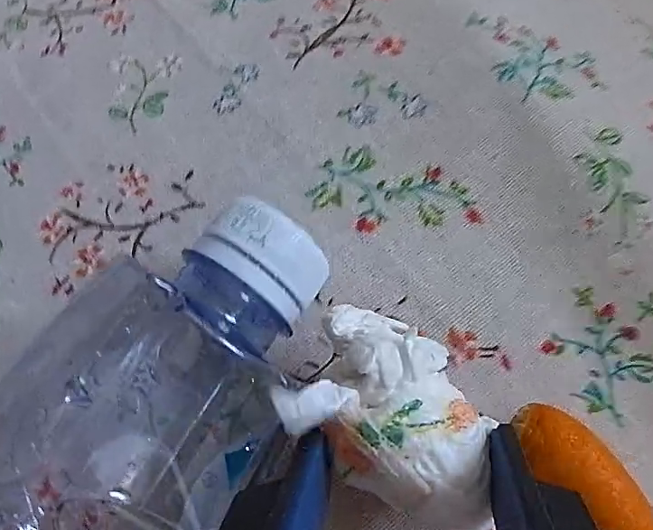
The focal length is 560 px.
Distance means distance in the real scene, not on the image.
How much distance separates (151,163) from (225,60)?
0.164ft

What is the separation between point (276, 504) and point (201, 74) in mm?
157

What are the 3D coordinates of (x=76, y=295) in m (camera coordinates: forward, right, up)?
(0.158, -0.077, -0.008)

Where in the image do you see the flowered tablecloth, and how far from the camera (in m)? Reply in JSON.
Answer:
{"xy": [510, 70], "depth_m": 0.190}

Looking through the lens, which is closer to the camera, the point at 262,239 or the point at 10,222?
the point at 262,239

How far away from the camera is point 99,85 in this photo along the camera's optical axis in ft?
0.63

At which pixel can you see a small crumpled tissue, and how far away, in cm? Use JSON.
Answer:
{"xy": [412, 432], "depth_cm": 10.9}

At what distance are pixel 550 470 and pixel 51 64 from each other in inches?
9.00

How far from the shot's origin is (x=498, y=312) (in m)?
0.16

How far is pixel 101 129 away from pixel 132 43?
4.3 cm

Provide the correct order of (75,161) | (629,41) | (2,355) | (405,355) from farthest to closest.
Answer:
(629,41), (75,161), (2,355), (405,355)

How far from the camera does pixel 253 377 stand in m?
0.14

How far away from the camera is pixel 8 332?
154 mm

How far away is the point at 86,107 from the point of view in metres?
0.19

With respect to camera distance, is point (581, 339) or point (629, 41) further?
point (629, 41)

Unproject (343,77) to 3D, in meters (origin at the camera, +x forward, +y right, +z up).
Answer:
(0.191, 0.005, 0.067)

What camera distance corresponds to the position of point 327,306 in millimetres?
158

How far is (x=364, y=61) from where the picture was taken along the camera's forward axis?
19.4 cm

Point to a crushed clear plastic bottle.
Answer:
(95, 432)

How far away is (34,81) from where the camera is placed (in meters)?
0.20
